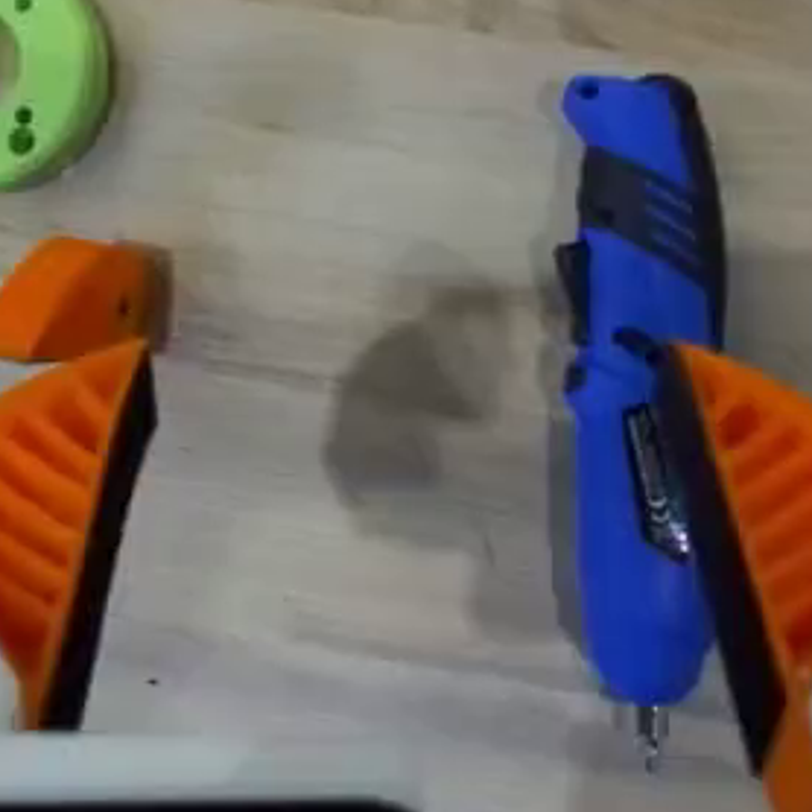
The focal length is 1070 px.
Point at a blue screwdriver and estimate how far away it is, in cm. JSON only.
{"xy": [644, 258], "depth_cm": 33.9}
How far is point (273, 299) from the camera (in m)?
0.388
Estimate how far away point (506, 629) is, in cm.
38.0
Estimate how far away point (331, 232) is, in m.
0.386
